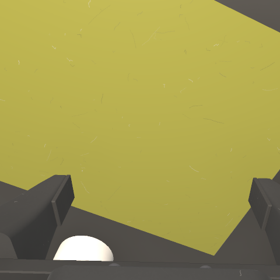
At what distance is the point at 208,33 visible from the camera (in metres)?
0.14

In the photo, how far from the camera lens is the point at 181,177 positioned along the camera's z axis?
0.602 ft

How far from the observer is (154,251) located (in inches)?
9.81

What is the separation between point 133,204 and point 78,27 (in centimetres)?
13.0

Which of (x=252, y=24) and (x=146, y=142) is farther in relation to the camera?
(x=146, y=142)

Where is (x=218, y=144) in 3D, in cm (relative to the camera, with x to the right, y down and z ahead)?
(5.4, 0.3, 16.9)

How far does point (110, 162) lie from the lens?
0.18 meters

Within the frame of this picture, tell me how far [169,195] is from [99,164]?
0.06 metres

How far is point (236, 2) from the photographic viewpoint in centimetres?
14.9

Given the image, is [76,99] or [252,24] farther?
[76,99]

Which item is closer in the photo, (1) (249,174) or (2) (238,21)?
(2) (238,21)

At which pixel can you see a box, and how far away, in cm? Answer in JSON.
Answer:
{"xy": [147, 107], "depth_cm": 16.3}

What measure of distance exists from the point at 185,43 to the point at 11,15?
102mm

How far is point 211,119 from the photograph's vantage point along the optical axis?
6.36 inches

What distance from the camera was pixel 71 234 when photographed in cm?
25.1

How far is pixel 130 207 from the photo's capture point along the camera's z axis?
0.658ft

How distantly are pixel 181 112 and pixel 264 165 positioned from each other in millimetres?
72

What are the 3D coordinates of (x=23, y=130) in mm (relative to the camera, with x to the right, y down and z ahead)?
(-82, -7, 181)

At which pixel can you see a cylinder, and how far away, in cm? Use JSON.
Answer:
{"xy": [83, 250], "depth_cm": 23.4}
